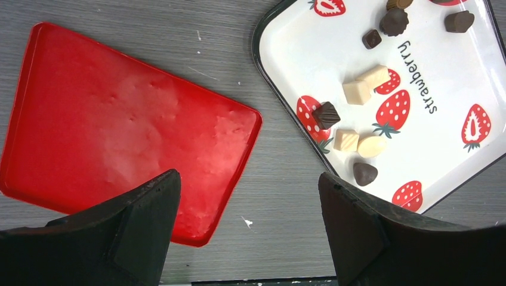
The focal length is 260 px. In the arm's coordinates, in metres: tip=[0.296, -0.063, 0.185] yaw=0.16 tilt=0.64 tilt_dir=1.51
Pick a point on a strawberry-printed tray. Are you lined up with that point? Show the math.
Strawberry-printed tray: pixel (434, 110)
Where the gripper would land if it went straight down: (228, 125)
Gap right in the picture ≈ 0.280 m
Gap up in the picture ≈ 0.015 m
Picture right, in the arm's axes = (cos(yaw), sin(yaw)) = (cos(0.16), sin(0.16)) = (0.987, 0.159)
Picture up, in the arm's axes = (-sin(yaw), cos(yaw)) = (-0.159, 0.987)
Move = gap right × picture right + gap up × picture up = 0.280 × (0.987, 0.159) + 0.015 × (-0.159, 0.987) = (0.274, 0.059) m
Goal = tip + move = (0.296, -0.063) + (0.274, 0.059) = (0.570, -0.004) m
Distance to move = √(0.274² + 0.059²) = 0.280 m
Lined up (within 0.02 m)? 0.280 ≥ 0.02, so no
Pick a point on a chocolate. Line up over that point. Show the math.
Chocolate: pixel (326, 115)
Where the gripper would land if it went straight down: (228, 125)
Gap right in the picture ≈ 0.116 m
Gap up in the picture ≈ 0.012 m
Picture right, in the arm's axes = (cos(yaw), sin(yaw)) = (cos(0.16), sin(0.16)) = (0.987, 0.159)
Picture up, in the arm's axes = (-sin(yaw), cos(yaw)) = (-0.159, 0.987)
Move = gap right × picture right + gap up × picture up = 0.116 × (0.987, 0.159) + 0.012 × (-0.159, 0.987) = (0.113, 0.030) m
Goal = tip + move = (0.296, -0.063) + (0.113, 0.030) = (0.409, -0.033) m
Distance to move = √(0.113² + 0.030²) = 0.117 m
Already lined up (within 0.02 m)? 0.117 ≥ 0.02, so no
